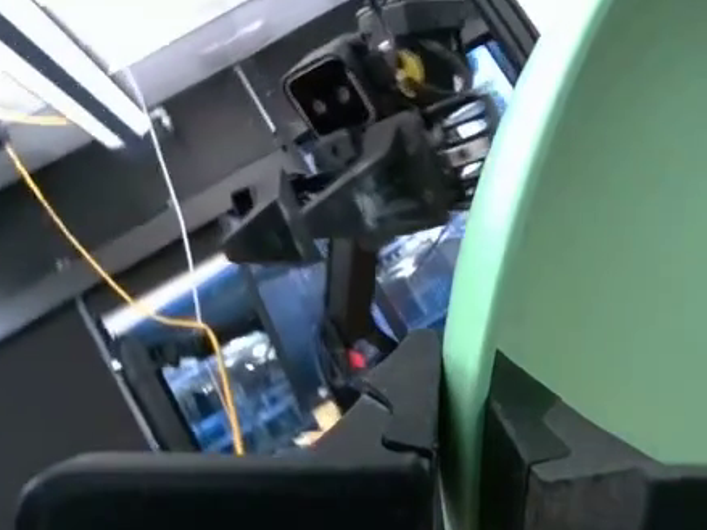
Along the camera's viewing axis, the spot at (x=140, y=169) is 2.83 meters out.
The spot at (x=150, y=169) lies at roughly 2.83 meters from the camera.
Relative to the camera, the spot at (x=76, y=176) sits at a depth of 2.80 meters.
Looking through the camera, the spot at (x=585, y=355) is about 0.12 meters away.
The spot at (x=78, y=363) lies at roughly 2.90 meters from the camera.
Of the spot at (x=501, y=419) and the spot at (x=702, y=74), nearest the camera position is the spot at (x=501, y=419).
